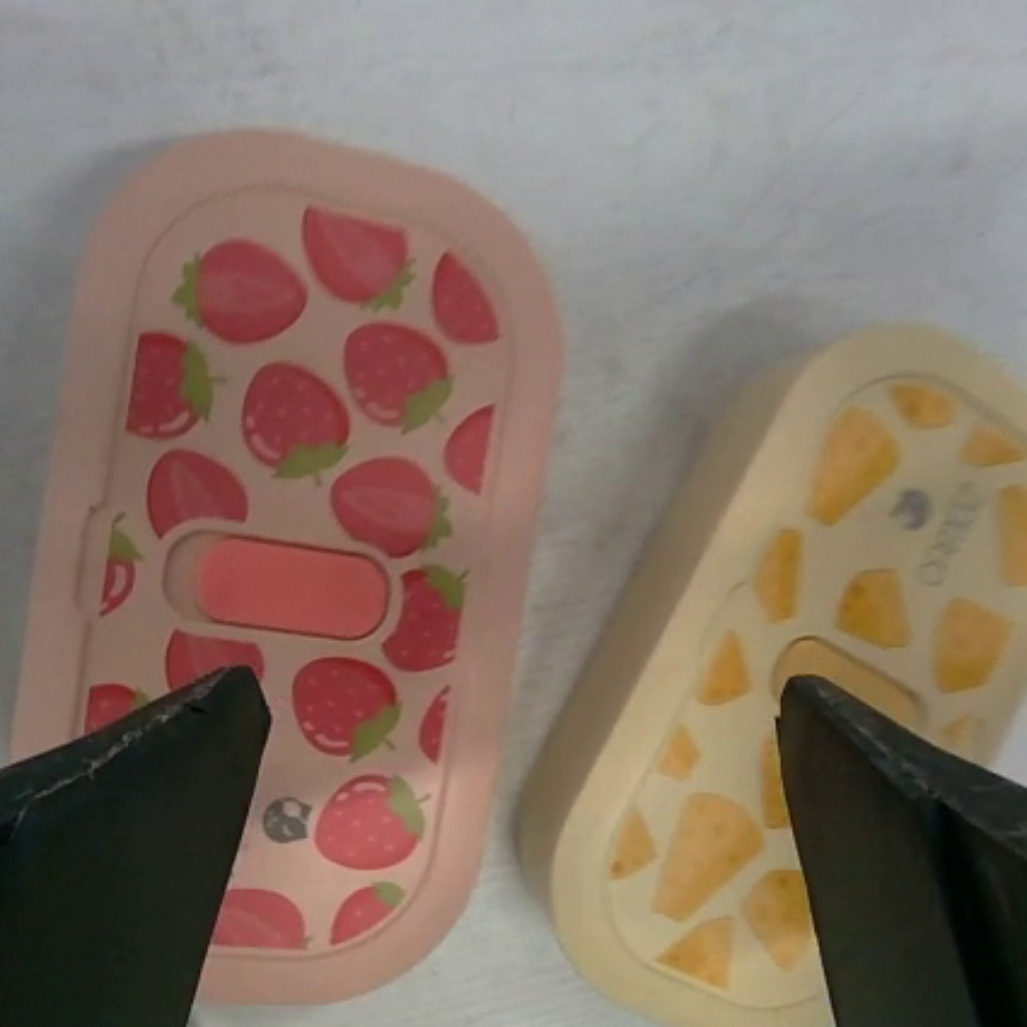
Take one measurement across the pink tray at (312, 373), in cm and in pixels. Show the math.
Actual size ≈ 18.7 cm
Opposite edges: (218, 1001), (345, 150)
Size in pixels = √((345 - 218)² + (1001 - 150)²) = 860 px
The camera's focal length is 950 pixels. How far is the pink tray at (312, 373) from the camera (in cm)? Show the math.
Depth = focal length × actual size / size in pixels = 950 × 18.7 / 860 = 20.7 cm
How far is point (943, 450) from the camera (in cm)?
24.2
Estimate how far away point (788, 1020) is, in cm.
24.2
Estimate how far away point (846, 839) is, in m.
0.115
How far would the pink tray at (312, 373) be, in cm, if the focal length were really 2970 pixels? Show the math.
Depth = focal length × actual size / size in pixels = 2970 × 18.7 / 860 = 64.6 cm
